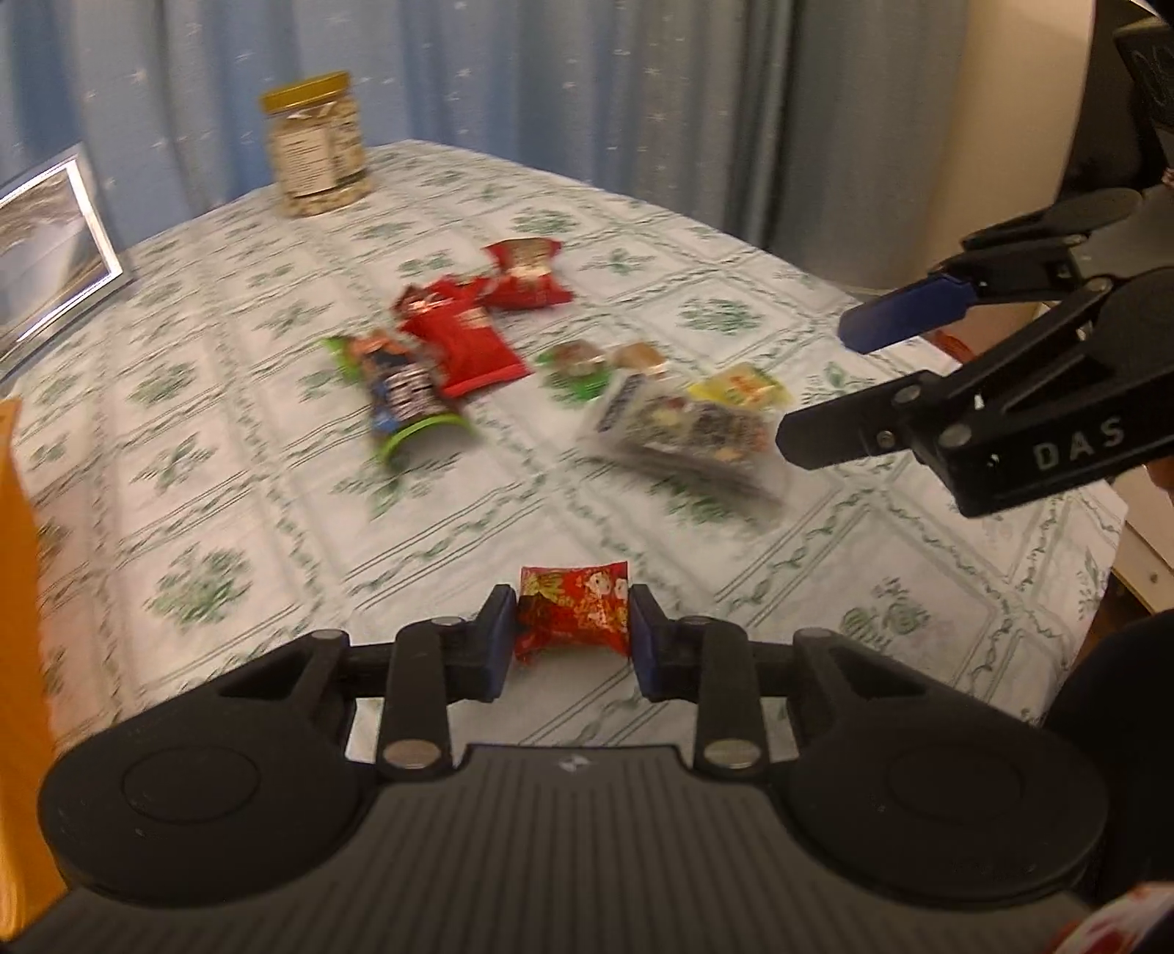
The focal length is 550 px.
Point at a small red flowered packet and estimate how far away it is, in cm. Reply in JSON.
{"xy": [574, 610], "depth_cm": 14.5}
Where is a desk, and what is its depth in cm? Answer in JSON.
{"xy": [220, 455], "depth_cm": 23.3}
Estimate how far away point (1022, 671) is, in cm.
14.5
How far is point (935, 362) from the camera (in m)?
0.280
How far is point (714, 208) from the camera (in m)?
1.206
